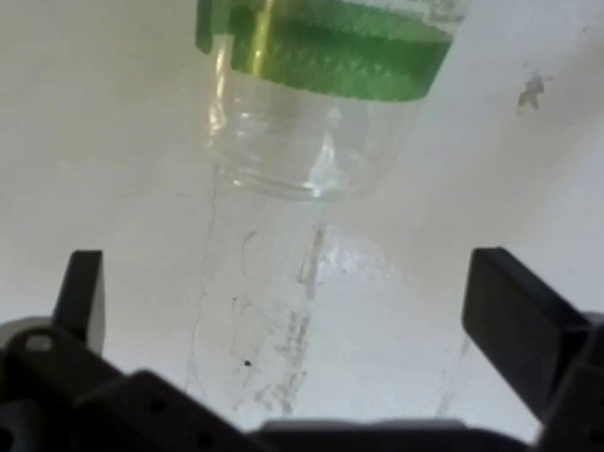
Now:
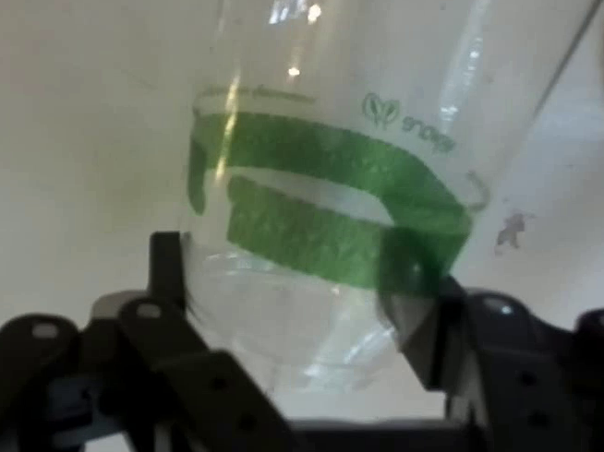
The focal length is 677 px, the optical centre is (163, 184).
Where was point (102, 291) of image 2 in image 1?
[166, 160]
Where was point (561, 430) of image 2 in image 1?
on the gripper
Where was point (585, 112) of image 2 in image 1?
out of view
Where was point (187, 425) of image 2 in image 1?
on the gripper
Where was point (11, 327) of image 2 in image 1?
on the gripper
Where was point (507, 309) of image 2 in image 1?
on the gripper
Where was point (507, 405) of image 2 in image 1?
on the gripper
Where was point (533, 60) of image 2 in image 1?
out of view
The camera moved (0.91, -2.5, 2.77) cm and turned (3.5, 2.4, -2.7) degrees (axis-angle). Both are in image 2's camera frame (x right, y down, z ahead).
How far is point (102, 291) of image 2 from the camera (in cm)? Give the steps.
Match in image 1: (166, 160)
Lens distortion: small
Without the rotation = (166, 160) rotated by (-3.5, -2.4, 2.7) degrees = (138, 201)
Shift in y = 201 - 291 = -90 px
Pixels from centre = 201 - 184 = 17 px
Depth = (focal length * move down - pixels from centre * move ahead) / shift = (677 * (-2.5) - 17 * 2.77) / (-90) = (-1692.5 - 47.09) / (-90) = -1739.59 / (-90) = 19.3 cm
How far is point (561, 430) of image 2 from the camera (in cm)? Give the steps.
Match in image 1: it moves with the camera, so can't triangulate
Depth: about 8.6 cm
